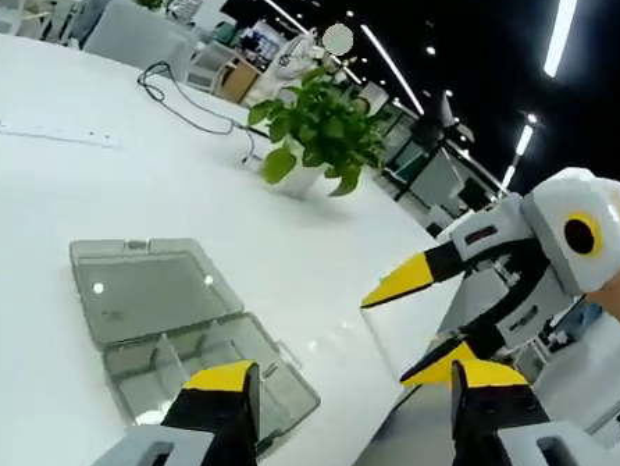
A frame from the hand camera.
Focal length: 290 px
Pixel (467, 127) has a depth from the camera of 4.823 meters.
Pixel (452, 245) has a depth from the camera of 0.167 meters.
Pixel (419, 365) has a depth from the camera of 0.156 meters.
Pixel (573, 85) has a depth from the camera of 1.980 meters.
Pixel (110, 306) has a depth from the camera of 0.205 meters.
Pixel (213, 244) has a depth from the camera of 0.412 meters.
